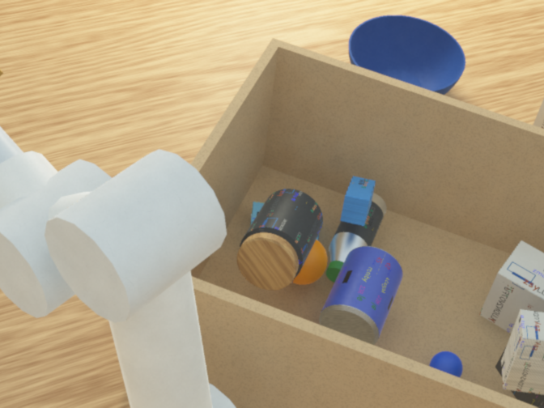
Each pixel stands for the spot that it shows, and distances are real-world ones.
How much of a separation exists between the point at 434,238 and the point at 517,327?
1.128ft

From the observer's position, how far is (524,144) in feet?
3.888

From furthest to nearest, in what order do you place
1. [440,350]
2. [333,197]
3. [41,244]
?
1. [333,197]
2. [440,350]
3. [41,244]

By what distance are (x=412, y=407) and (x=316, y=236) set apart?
0.267 meters

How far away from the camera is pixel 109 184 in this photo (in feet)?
2.472

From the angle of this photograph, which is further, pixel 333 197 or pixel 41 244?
pixel 333 197

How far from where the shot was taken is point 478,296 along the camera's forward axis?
1270mm

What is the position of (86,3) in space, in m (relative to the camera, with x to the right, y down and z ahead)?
(-0.301, -0.325, 1.593)

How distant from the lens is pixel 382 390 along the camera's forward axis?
0.967 metres

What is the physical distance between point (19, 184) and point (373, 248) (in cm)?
49.7

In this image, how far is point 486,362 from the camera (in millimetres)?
1203

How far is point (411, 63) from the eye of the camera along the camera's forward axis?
1.561 metres

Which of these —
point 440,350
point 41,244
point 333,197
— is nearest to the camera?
point 41,244

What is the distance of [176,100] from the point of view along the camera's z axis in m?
1.463

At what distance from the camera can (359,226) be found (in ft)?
4.147

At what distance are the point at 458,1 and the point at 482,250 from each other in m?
0.567

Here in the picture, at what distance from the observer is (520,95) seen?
1.552 metres

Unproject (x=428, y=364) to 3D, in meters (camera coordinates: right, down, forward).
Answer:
(0.192, 0.197, 1.192)

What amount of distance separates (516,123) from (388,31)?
432 millimetres

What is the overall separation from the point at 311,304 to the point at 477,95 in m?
0.508

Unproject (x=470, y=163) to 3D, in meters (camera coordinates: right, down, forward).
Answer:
(0.254, -0.052, 1.238)
